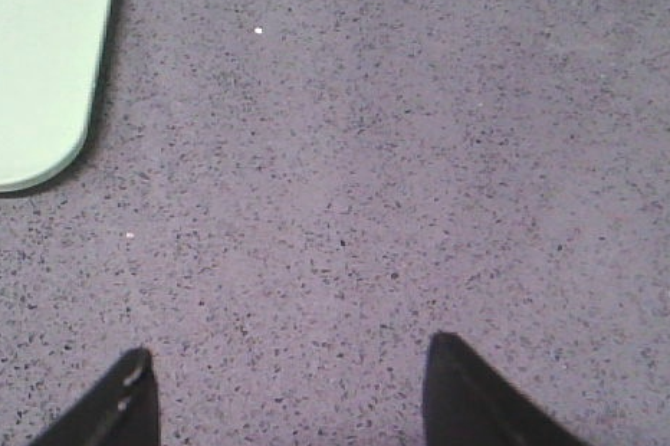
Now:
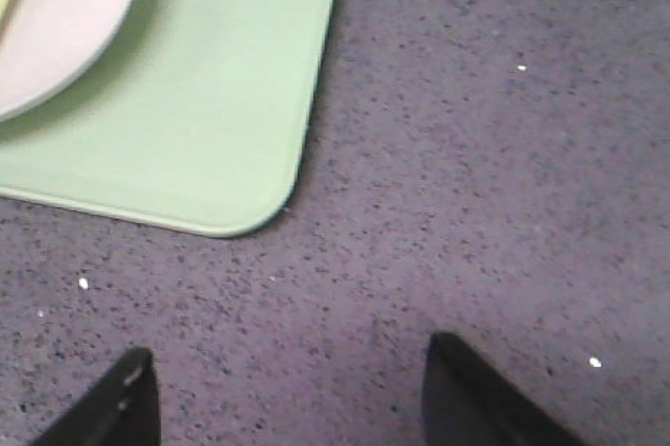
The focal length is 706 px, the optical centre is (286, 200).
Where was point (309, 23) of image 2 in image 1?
[96, 12]
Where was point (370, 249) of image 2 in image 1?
[168, 179]
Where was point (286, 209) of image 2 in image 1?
[85, 160]
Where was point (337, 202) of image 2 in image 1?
[134, 147]
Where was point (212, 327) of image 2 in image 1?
[15, 272]
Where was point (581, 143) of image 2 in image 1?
[351, 65]
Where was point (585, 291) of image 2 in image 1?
[369, 176]
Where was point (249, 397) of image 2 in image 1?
[56, 326]
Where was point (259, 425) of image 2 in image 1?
[68, 348]
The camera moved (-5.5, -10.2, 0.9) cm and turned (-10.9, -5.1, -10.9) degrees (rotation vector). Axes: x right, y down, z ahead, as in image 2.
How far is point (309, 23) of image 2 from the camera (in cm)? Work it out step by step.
Match in image 1: (96, 12)
Lens distortion: small
Without the rotation = (96, 12) rotated by (10.9, 5.1, 10.9) degrees = (204, -165)
Disparity in y = -165 - 23 = -188 px
Pixels from centre = -165 - 200 = -365 px
Depth = (focal length * move down - pixels from centre * move ahead) / disparity = (706 * (-10.2) - (-365) * 0.9) / (-188) = (-7201.2 - (-328.5)) / (-188) = -6872.7 / (-188) = 36.6 cm
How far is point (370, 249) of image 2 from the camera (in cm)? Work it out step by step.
Match in image 1: (168, 179)
Lens distortion: small
Without the rotation = (168, 179) rotated by (10.9, 5.1, 10.9) degrees = (248, 27)
Disparity in y = 27 - 249 = -222 px
Pixels from centre = 27 - 200 = -173 px
Depth = (focal length * move down - pixels from centre * move ahead) / disparity = (706 * (-10.2) - (-173) * 0.9) / (-222) = (-7201.2 - (-155.7)) / (-222) = -7045.5 / (-222) = 31.7 cm
